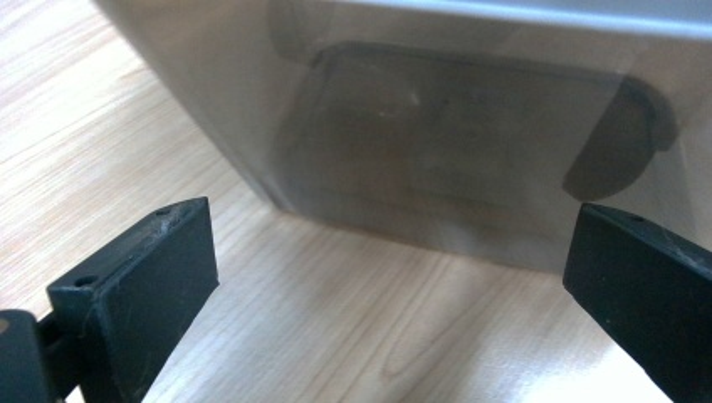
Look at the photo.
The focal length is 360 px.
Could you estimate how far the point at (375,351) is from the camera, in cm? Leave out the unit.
13.8
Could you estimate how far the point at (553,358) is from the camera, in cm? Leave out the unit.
13.4
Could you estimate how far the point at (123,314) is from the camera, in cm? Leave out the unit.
5.8
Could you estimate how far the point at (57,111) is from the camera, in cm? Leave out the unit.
21.1
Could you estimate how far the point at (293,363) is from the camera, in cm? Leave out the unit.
13.8
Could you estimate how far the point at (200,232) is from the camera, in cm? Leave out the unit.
8.1
